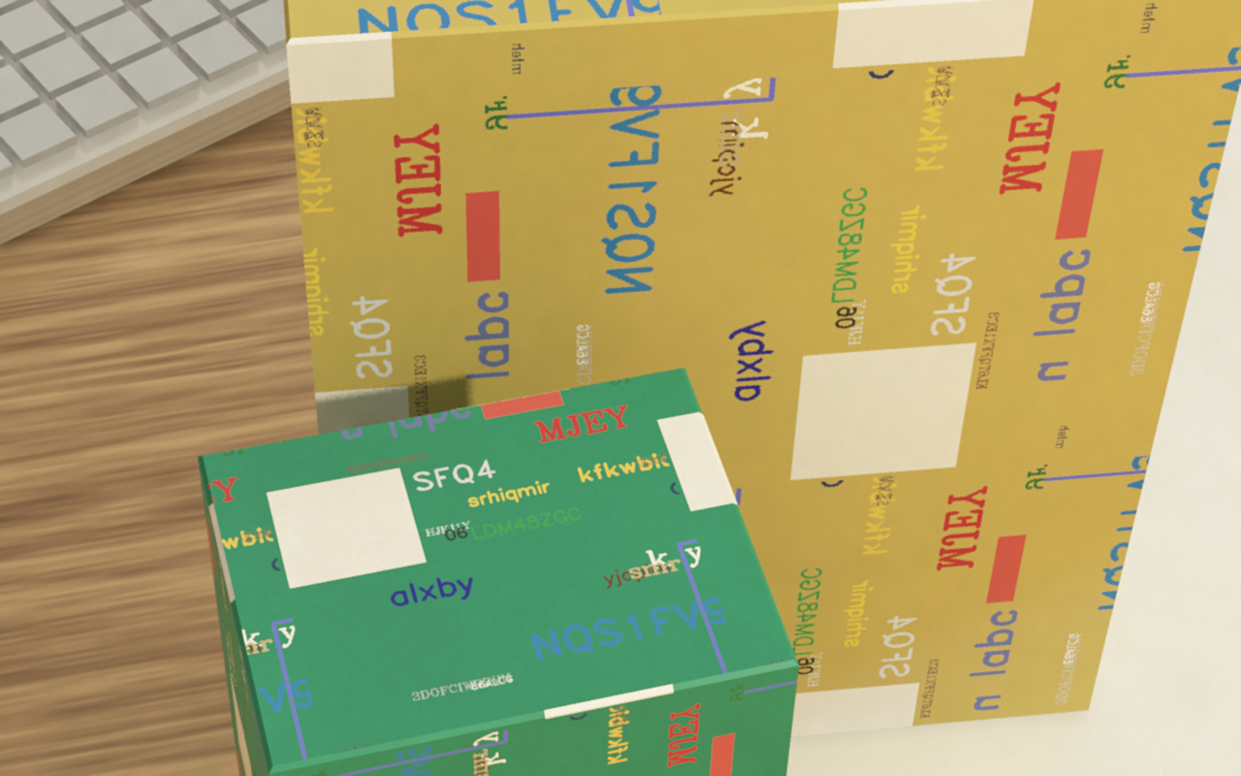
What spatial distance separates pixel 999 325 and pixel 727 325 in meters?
0.05

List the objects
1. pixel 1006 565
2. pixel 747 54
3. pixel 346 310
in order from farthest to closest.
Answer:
pixel 1006 565 → pixel 346 310 → pixel 747 54

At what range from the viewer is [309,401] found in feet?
2.37

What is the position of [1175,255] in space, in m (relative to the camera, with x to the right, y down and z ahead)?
(0.106, -0.025, 0.552)

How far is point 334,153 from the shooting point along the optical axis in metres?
0.51

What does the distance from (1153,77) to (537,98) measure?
0.11m

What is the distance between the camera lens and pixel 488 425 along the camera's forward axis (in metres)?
0.49

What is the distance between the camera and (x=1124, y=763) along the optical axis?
65.3 cm

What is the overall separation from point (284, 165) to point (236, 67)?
0.03m

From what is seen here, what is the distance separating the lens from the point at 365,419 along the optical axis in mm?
558

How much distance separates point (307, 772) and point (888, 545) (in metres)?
0.20

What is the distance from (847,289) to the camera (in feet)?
1.80

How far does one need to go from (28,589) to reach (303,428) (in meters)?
0.08

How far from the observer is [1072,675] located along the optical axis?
0.65m

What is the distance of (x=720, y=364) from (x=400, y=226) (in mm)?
74

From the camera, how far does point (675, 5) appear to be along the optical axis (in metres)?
0.49

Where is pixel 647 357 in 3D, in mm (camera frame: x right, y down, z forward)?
(5, -6, 555)

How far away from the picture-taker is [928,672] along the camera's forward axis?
643 mm

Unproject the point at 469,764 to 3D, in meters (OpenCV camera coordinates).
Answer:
(-0.024, 0.059, 0.456)

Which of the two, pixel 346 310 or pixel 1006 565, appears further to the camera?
pixel 1006 565

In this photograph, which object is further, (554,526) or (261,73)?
(261,73)

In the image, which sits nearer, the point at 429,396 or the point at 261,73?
the point at 429,396

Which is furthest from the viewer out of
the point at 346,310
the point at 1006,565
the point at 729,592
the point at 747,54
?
the point at 1006,565
